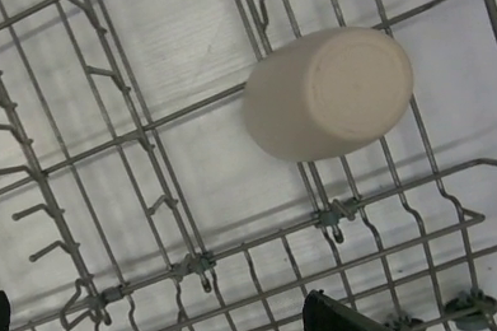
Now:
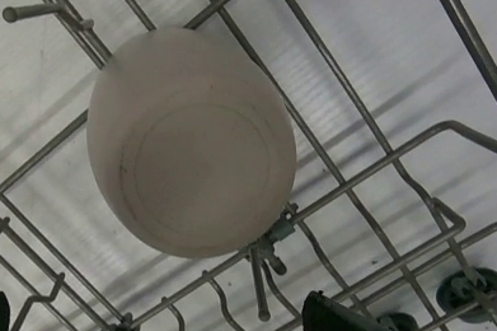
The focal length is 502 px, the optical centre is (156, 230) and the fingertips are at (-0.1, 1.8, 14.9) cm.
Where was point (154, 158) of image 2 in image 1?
[337, 67]
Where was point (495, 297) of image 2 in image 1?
[491, 306]
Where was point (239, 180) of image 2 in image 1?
[382, 92]
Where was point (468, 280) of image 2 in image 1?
[473, 291]
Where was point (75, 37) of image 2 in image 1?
[251, 32]
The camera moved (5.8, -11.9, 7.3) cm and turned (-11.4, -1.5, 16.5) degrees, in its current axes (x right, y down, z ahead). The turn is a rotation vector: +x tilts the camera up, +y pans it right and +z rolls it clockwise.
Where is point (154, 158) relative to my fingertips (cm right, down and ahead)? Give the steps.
In image 1: (337, 67)
Lens distortion: small
With the camera's turn undone = (337, 67) rotated by (11.4, 1.5, -16.5) degrees = (296, -108)
Parallax in y = -108 − 158 = -266 px
Pixels from centre = -108 − 230 = -338 px
Depth = (focal length × move down − pixels from centre × move ahead) / parallax = (502 × (-11.9) − (-338) × 7.3) / (-266) = (-5973.8 − (-2467.4)) / (-266) = -3506.4 / (-266) = 13.2 cm
Right of the camera = (x − centre x) × depth / focal length = (154 − 156) × 13.2 / 502 = -0.1 cm
Down from the camera = (y − centre y) × depth / focal length = (158 − 230) × 13.2 / 502 = -1.9 cm
Offset = (right, down, depth) − fingertips = (-0.1, -1.9, 13.2) − (-0.1, 1.8, 14.9) = (0.0, -3.7, -1.7) cm
Between the fingers? no
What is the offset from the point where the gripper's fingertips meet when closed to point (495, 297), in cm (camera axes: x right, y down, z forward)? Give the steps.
In image 1: (491, 306)
Lens distortion: small
With the camera's turn undone = (491, 306) rotated by (11.4, 1.5, -16.5) degrees = (507, 105)
Parallax in y = 105 − 297 = -192 px
Pixels from centre = 105 − 230 = -125 px
Depth = (focal length × move down − pixels from centre × move ahead) / parallax = (502 × (-11.9) − (-125) × 7.3) / (-192) = (-5973.8 − (-912.5)) / (-192) = -5061.3 / (-192) = 26.4 cm
Right of the camera ≈ 18.1 cm
Down from the camera ≈ 3.6 cm
Offset = (right, down, depth) − fingertips = (18.1, 3.6, 26.4) − (-0.1, 1.8, 14.9) = (18.2, 1.8, 11.5) cm
Between the fingers? no
